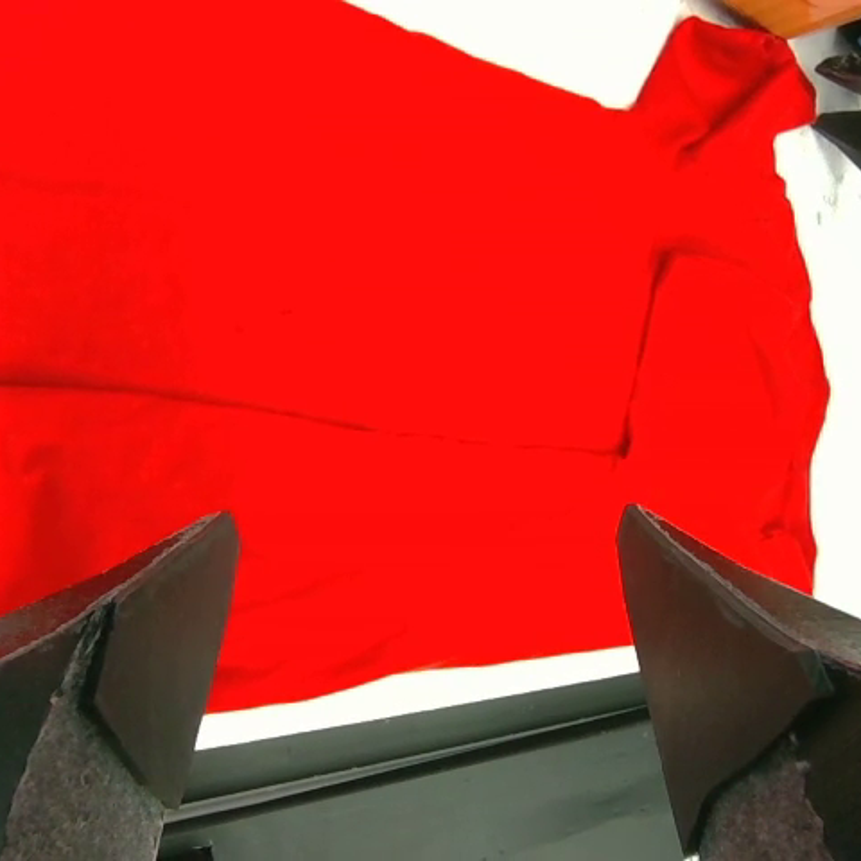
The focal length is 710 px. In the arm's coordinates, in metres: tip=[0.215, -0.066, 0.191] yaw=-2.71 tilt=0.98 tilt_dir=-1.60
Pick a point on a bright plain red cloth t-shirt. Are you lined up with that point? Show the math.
Bright plain red cloth t-shirt: pixel (296, 268)
Spot straight below the gripper: (196, 463)
Offset right in the picture ≈ 0.046 m
Offset up in the picture ≈ 0.087 m
Picture right, in the arm's axes = (cos(yaw), sin(yaw)) = (cos(-2.71), sin(-2.71)) = (-0.908, -0.418)
Picture up, in the arm's axes = (-sin(yaw), cos(yaw)) = (0.418, -0.908)
Move = offset right × picture right + offset up × picture up = 0.046 × (-0.908, -0.418) + 0.087 × (0.418, -0.908) = (-0.005, -0.098) m
Goal = tip + move = (0.215, -0.066) + (-0.005, -0.098) = (0.210, -0.164) m
Distance to move = √((-0.005)² + (-0.098)²) = 0.098 m
Lined up (within 0.02 m)? 0.098 ≥ 0.02, so no
